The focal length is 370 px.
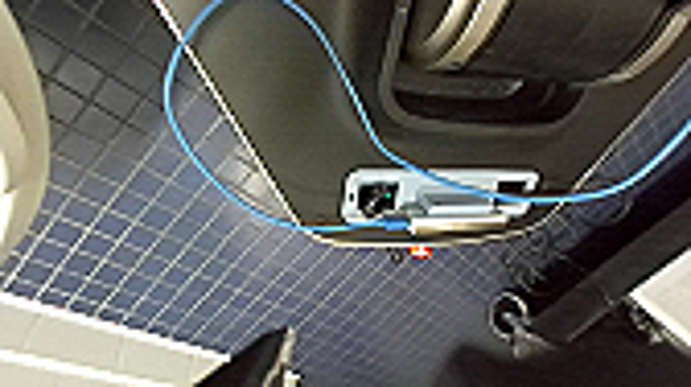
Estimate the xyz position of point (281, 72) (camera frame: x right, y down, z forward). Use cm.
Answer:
(-4.5, -10.0, 28.2)

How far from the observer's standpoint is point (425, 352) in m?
1.17

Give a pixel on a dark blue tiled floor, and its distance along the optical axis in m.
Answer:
(154,236), 0.664 m

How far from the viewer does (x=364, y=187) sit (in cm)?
34.5

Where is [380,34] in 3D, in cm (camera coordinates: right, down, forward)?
(3.1, -12.8, 28.1)

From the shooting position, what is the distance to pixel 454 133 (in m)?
0.33

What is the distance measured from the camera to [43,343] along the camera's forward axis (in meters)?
0.64

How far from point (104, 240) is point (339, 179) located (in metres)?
0.52

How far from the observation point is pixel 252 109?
28.9 cm

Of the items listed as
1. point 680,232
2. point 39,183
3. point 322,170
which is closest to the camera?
point 39,183

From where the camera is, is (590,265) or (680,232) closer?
(680,232)

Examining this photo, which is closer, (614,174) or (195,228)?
(195,228)

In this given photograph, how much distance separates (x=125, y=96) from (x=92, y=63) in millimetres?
56

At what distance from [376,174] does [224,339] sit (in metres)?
0.69

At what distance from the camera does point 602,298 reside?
93.0 cm

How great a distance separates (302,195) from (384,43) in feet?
0.47

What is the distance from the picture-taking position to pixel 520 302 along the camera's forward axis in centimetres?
110.3

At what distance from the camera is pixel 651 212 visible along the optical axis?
113.6 centimetres

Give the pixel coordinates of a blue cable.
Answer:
(240, 212)
